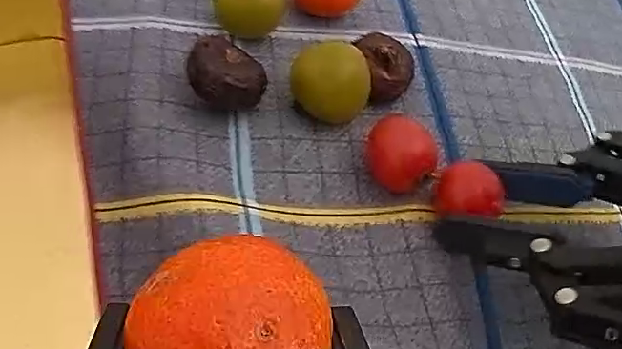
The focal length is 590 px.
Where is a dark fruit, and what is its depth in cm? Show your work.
Location: (225, 75)
Edge pixels: (190, 51), (258, 101)
Size in the image = √((258 - 190)² + (101 - 51)²) = 84 px
True size ≈ 3.7 cm
Depth = focal length · true size / size in the image = 590 · 3.7 / 84 = 26.0 cm
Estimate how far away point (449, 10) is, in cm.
33.3
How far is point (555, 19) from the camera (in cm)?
34.5
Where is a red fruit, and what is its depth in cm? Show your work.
Location: (401, 148)
Edge pixels: (373, 127), (424, 178)
Size in the image = √((424 - 373)² + (178 - 127)²) = 72 px
True size ≈ 3.1 cm
Depth = focal length · true size / size in the image = 590 · 3.1 / 72 = 25.4 cm
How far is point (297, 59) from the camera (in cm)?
26.0
